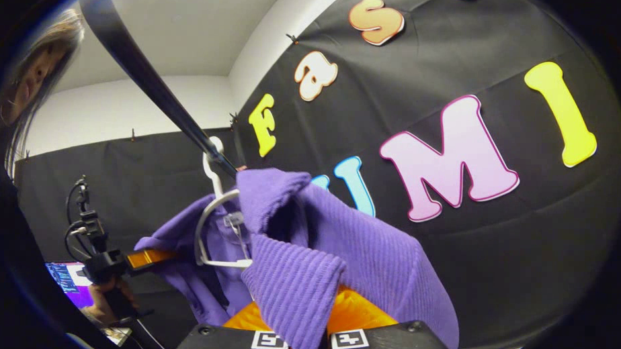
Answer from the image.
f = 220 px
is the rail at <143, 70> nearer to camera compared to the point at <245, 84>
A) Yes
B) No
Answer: A
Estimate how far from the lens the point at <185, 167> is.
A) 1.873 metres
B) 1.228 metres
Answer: B
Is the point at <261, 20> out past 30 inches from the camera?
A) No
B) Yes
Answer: B
